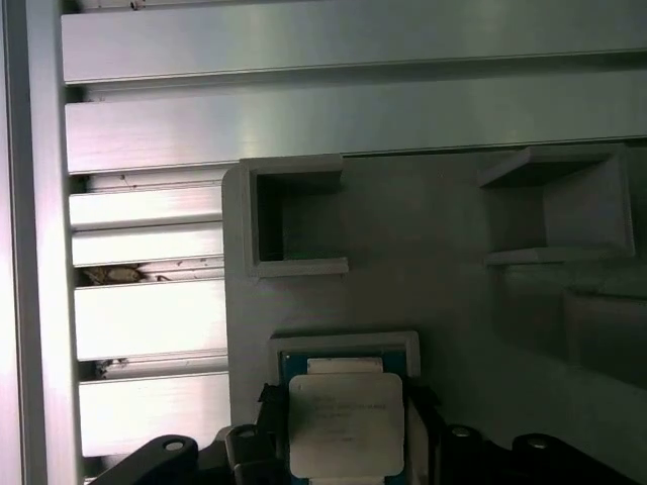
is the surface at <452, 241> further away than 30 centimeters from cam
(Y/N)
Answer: N
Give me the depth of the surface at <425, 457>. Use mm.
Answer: 113 millimeters
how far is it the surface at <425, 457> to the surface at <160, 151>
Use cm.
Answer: 15.3 centimeters
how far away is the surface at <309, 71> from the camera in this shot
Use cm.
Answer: 17.5 centimeters
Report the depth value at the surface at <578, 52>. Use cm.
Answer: 17.8 centimeters
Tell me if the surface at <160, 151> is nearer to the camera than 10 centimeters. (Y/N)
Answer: N
